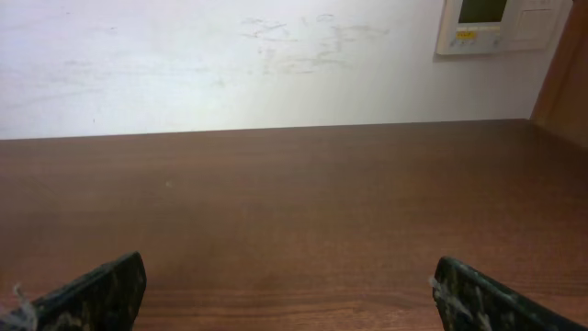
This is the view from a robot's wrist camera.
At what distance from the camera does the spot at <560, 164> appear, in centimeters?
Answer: 47.9cm.
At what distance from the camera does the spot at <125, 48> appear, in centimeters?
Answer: 53.5cm.
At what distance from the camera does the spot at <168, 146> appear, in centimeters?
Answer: 56.6cm.
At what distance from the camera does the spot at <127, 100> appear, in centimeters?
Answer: 58.4cm.
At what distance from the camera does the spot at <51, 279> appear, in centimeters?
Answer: 30.4cm.
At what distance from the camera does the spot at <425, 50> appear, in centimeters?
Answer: 56.6cm.
